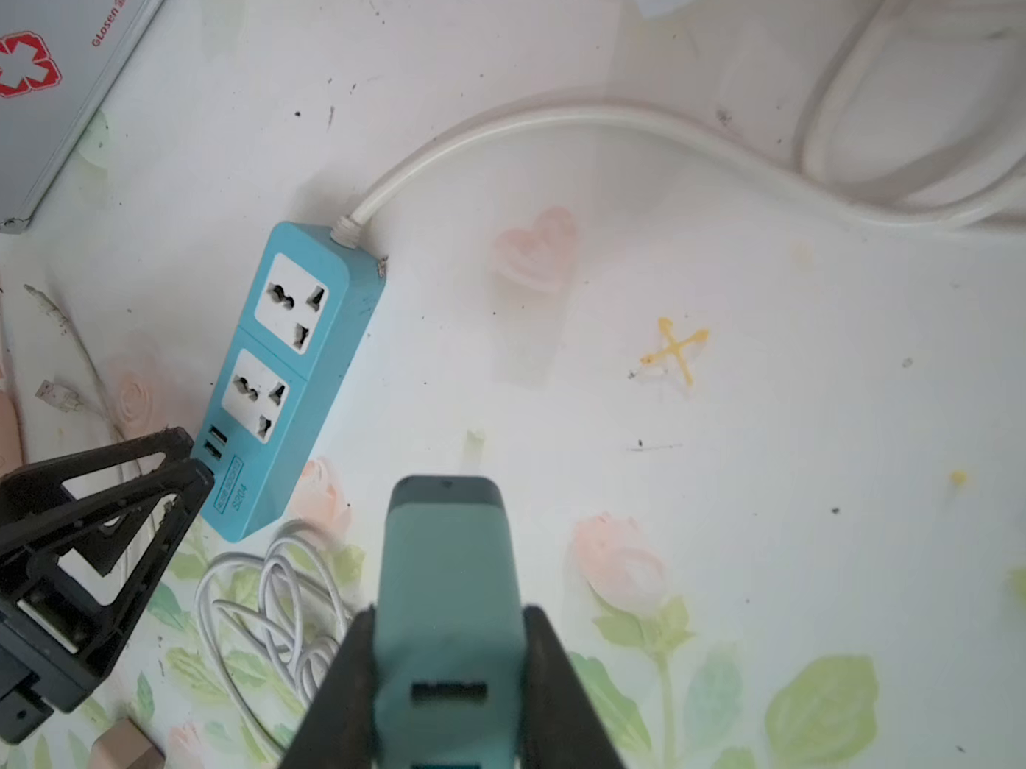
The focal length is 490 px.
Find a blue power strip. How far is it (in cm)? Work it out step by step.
Location: (289, 377)
Opposite edges: (216, 528), (335, 242)
Span in pixels = √((335 - 216)² + (528 - 242)²) = 310 px
Actual span ≈ 16.1 cm
Depth = focal length × actual span / span in pixels = 490 × 16.1 / 310 = 25.4 cm
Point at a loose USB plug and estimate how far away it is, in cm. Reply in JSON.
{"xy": [54, 395], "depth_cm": 36.7}
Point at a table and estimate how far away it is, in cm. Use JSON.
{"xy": [749, 498], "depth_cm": 19.5}
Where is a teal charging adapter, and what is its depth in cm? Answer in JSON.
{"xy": [447, 557], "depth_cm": 9.5}
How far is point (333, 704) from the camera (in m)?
0.07
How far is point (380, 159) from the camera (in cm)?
24.2
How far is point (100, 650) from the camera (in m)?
0.19
